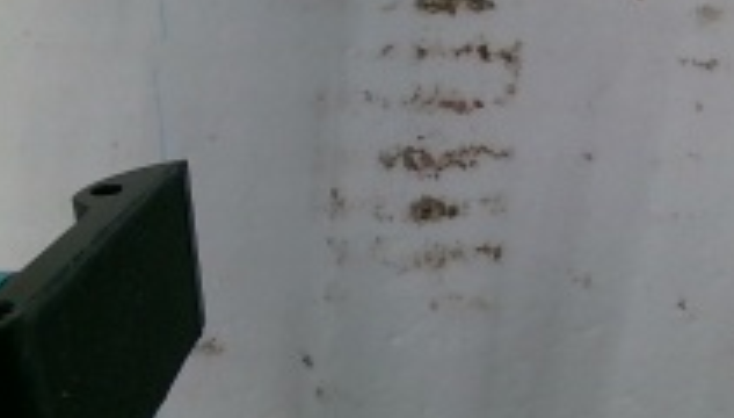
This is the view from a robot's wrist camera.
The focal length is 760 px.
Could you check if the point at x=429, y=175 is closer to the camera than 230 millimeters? Yes.
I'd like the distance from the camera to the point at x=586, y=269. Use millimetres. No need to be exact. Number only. 164
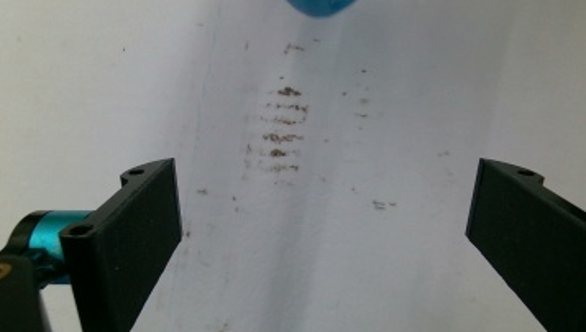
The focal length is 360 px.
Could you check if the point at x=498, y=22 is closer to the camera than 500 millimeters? Yes.
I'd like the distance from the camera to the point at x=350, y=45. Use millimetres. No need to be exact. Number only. 262
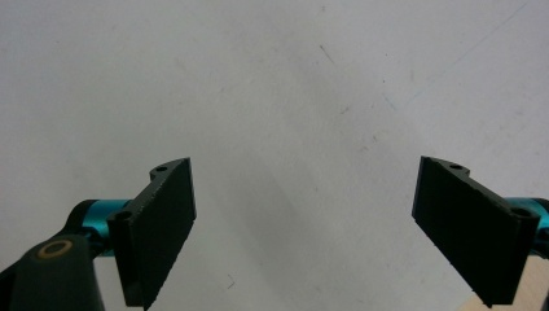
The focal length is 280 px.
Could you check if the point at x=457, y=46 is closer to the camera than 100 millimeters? No.
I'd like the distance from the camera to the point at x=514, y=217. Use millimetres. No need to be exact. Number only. 63
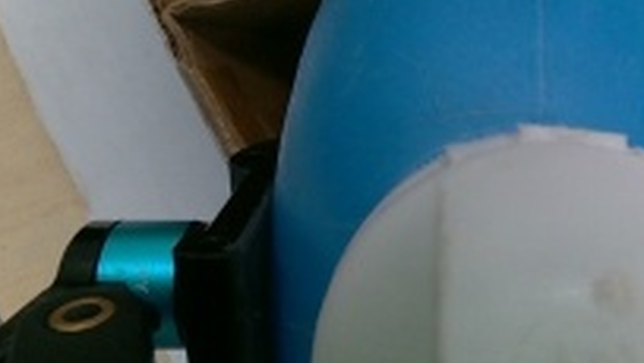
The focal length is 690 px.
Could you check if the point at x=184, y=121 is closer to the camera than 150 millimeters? No.
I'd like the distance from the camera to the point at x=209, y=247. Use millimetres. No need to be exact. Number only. 82
